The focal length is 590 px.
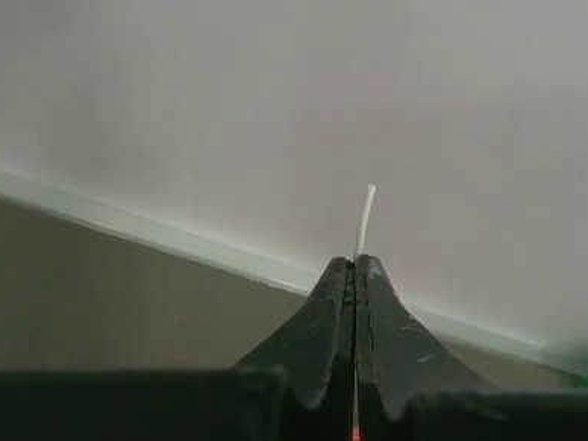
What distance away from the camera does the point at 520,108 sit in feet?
1.43

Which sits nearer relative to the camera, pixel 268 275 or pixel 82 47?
pixel 82 47

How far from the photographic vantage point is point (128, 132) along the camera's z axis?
50.4cm

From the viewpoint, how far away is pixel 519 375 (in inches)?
28.34

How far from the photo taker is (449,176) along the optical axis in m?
0.51

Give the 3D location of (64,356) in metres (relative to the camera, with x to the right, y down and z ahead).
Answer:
(-0.185, 0.110, 0.504)

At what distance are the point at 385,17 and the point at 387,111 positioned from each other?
8.6cm

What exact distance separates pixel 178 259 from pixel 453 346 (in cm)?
33.9

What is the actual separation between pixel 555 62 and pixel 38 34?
0.37 m

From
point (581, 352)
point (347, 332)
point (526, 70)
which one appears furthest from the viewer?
point (581, 352)

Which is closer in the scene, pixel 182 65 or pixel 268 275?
pixel 182 65

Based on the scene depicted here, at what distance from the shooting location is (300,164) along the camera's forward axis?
20.23 inches

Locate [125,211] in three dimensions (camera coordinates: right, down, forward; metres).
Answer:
(-0.162, -0.010, 0.592)

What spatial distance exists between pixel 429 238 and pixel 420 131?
0.15 meters

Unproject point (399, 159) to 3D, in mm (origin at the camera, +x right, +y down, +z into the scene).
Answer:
(90, -52, 497)

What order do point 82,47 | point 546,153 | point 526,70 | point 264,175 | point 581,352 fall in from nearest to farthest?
point 526,70
point 82,47
point 546,153
point 264,175
point 581,352

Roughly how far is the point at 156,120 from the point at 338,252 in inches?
9.31

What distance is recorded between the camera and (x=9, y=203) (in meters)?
0.55

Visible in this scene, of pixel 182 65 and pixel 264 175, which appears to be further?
pixel 264 175

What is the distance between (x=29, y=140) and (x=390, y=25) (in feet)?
1.07

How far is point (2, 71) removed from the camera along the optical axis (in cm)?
46.4

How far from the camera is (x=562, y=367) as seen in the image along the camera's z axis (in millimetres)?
763

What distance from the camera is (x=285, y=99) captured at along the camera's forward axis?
455 millimetres
